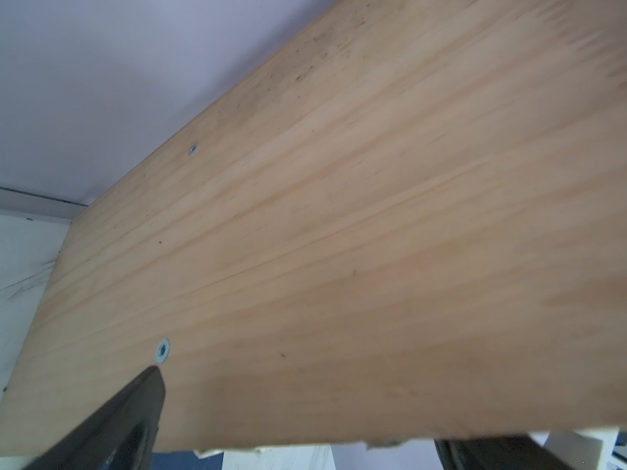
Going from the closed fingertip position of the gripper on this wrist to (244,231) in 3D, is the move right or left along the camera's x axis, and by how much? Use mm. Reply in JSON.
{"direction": "left", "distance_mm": 28}

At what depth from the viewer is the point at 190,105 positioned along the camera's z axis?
0.232 m

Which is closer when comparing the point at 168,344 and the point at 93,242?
the point at 168,344

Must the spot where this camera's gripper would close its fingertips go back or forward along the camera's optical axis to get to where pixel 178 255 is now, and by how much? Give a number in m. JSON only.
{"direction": "forward", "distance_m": 0.053}

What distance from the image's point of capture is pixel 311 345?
0.089 meters

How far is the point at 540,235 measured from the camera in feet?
0.227

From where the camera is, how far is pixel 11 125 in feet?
0.648

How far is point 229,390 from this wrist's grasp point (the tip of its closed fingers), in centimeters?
2.7

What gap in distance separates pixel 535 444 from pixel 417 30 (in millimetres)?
139

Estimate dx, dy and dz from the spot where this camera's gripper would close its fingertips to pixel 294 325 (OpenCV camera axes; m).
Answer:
(-0.001, -0.020, 0.000)

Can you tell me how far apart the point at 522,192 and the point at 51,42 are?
26.1 centimetres

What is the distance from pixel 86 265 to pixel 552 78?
0.979 feet

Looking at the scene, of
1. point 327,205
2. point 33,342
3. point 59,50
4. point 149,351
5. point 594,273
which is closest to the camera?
point 594,273

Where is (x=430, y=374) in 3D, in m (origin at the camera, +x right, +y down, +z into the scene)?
(0.030, 0.033, 0.070)

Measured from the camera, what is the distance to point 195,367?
11.1 cm

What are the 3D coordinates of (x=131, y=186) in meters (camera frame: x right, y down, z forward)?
(-0.163, -0.040, 0.225)

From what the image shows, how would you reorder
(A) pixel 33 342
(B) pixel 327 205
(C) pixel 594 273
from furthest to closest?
(A) pixel 33 342 > (B) pixel 327 205 > (C) pixel 594 273

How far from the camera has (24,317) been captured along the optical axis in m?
0.223

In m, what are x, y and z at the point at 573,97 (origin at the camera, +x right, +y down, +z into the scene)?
(0.072, -0.036, 0.077)

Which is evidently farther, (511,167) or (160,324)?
(160,324)

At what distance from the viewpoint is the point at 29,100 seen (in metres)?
0.185

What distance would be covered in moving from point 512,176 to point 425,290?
0.038 m

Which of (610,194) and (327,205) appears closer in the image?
(610,194)

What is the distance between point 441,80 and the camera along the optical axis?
101 millimetres

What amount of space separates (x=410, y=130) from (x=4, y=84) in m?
0.268

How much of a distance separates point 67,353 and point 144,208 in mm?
105

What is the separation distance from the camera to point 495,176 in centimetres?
8.0
